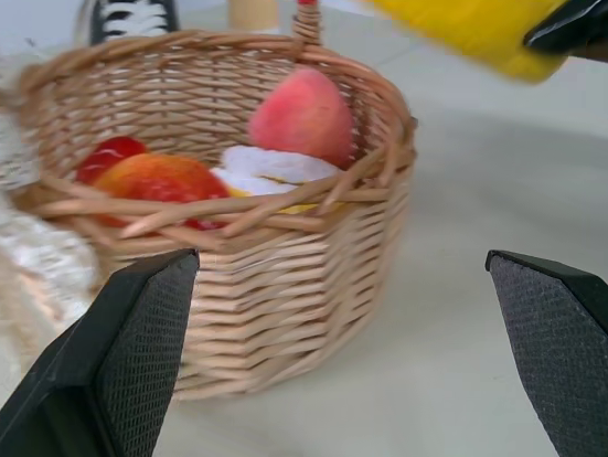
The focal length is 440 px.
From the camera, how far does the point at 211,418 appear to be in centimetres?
18.3

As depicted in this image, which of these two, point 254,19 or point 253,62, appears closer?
point 253,62

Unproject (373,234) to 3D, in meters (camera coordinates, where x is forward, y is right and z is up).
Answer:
(0.184, 0.029, -0.003)

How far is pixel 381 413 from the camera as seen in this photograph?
0.606 ft

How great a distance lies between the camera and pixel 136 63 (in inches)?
10.24

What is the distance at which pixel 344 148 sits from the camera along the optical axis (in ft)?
0.805

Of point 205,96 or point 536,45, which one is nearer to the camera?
point 536,45

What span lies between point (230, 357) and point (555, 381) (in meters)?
0.128

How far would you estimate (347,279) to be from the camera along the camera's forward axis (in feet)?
0.621

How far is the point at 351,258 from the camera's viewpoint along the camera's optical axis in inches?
7.16

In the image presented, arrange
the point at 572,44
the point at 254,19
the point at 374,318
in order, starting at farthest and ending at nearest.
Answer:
the point at 254,19 > the point at 374,318 > the point at 572,44

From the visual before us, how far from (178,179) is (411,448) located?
145 millimetres

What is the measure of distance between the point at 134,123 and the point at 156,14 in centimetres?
18.2

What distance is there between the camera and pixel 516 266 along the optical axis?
92 millimetres

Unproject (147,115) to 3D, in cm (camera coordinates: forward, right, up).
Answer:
(28.0, -10.1, 7.3)

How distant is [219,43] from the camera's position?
0.893ft

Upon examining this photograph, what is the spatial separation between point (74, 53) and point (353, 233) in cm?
17.9

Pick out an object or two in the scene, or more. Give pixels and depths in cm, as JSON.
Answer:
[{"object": "small red-orange fruit", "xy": [109, 153], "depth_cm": 25.0}, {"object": "red-yellow mango", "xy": [160, 177], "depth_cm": 17.8}, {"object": "basket", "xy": [281, 286], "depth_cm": 16.5}]
